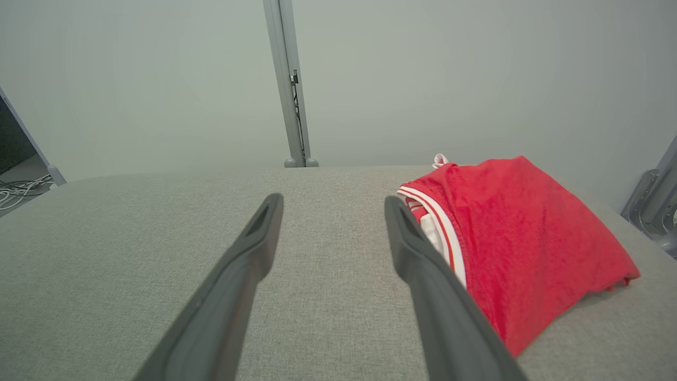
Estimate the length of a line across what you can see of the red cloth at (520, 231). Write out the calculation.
Real size ≈ 15.7 cm
Opposite edges: (477, 166), (570, 306)
Size in pixels = √((570 - 477)² + (306 - 166)²) = 168 px
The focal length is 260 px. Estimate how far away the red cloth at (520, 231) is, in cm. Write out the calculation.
Depth = focal length × real size / size in pixels = 260 × 15.7 / 168 = 24.3 cm
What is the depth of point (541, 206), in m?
0.261
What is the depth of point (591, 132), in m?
0.658
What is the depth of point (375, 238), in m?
0.316
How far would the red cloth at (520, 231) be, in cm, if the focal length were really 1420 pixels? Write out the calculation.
Depth = focal length × real size / size in pixels = 1420 × 15.7 / 168 = 132.7 cm
